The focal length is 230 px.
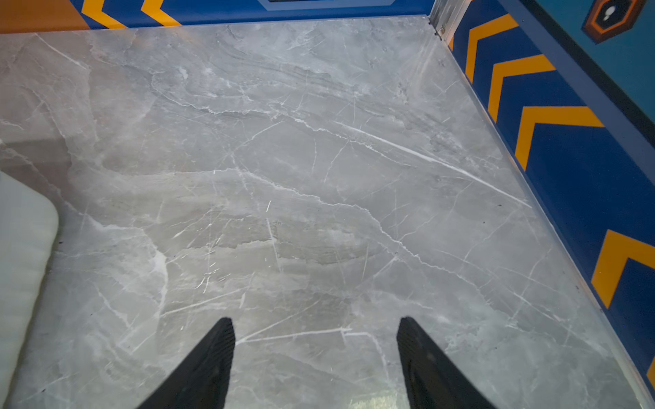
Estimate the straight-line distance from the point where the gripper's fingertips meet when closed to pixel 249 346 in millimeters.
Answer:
120

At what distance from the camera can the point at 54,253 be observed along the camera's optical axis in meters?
0.202

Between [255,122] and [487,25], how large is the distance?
1.240 feet

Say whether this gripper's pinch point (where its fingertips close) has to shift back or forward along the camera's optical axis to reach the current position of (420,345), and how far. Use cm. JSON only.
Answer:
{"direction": "back", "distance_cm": 1.7}

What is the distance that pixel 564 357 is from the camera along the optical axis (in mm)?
190

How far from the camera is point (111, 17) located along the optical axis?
14.00 inches

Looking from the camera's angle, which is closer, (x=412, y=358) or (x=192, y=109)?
(x=412, y=358)

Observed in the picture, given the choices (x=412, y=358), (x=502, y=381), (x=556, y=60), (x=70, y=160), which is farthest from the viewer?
(x=556, y=60)

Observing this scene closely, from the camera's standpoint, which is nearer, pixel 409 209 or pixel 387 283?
pixel 387 283

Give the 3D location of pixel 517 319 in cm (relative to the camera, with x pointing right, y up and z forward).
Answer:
(17.1, -9.9, 20.0)

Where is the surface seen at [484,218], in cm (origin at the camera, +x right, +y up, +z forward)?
(17.0, -2.0, 23.8)

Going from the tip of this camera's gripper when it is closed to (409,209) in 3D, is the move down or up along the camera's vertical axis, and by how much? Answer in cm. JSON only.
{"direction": "up", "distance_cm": 3.9}

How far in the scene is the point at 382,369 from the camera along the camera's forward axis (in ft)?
0.592

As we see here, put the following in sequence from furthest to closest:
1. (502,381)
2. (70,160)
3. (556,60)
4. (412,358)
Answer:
(556,60) > (70,160) > (502,381) > (412,358)

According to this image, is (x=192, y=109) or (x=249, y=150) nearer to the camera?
(x=249, y=150)

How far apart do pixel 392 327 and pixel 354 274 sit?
0.162 ft

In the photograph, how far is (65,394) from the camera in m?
0.163

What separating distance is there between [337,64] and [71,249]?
352 mm

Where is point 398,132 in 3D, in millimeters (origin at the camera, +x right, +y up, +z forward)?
(95, 75, 280)

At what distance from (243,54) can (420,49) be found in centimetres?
26.2

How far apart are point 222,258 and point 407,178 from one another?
20.4 cm

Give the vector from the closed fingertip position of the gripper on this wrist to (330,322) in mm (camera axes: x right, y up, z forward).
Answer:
(9, -47, 98)

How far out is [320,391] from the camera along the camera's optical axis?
0.567ft

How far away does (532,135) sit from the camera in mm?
304

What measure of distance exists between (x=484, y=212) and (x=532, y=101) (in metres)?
0.178

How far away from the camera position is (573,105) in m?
0.258

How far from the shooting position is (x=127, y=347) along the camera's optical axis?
17.7cm
